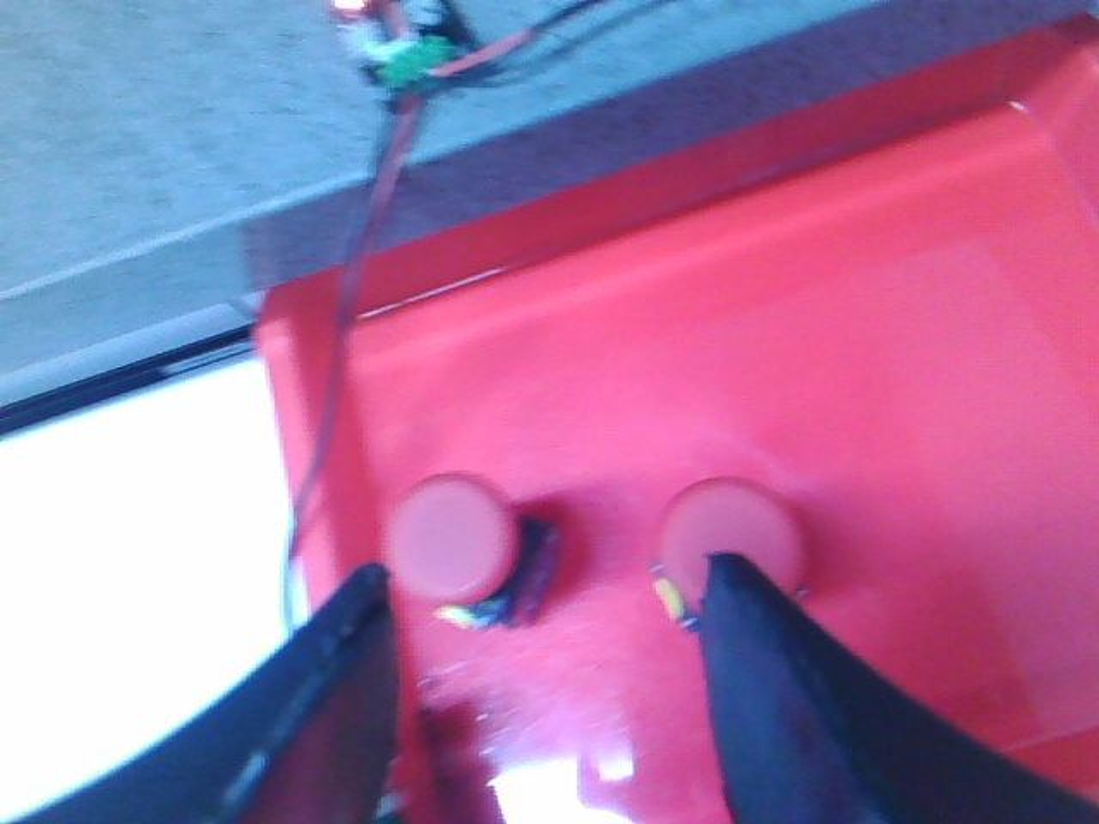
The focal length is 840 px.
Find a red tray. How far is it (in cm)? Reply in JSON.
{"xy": [856, 333], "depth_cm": 30.8}
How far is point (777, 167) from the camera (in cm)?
32.2
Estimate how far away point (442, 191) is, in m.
0.268
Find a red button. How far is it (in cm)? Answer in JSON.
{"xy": [452, 541], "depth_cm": 23.0}
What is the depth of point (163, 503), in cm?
34.0
